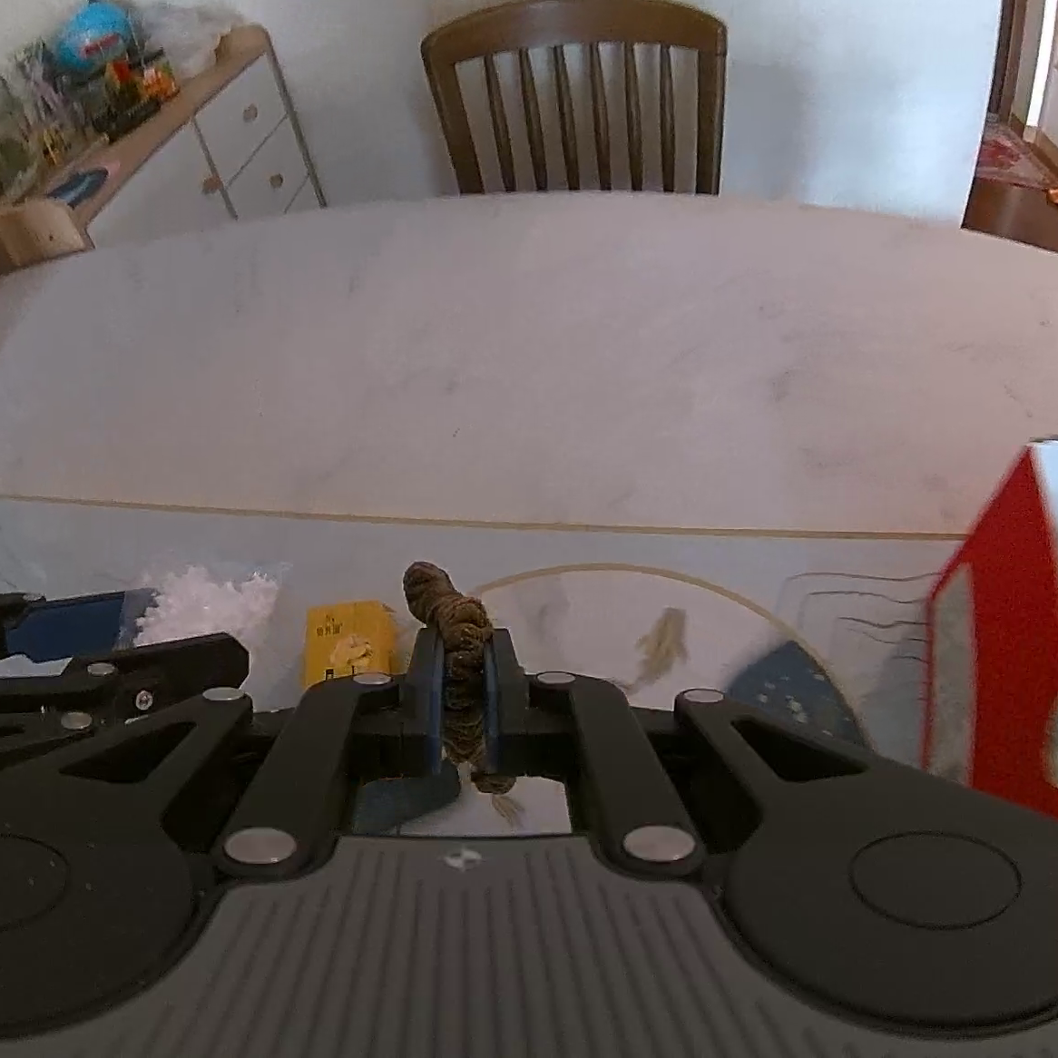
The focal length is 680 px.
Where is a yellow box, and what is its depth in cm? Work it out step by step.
Pixel: (348, 638)
Edges: (305, 648), (394, 634)
Span in the image = sqrt((394 - 305)**2 + (648 - 634)**2) = 90 px
True span ~ 3.7 cm
Depth = focal length * true span / span in the image = 680 * 3.7 / 90 = 28.0 cm
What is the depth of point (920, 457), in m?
0.30
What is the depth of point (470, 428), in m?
0.36
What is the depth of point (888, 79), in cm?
82.8
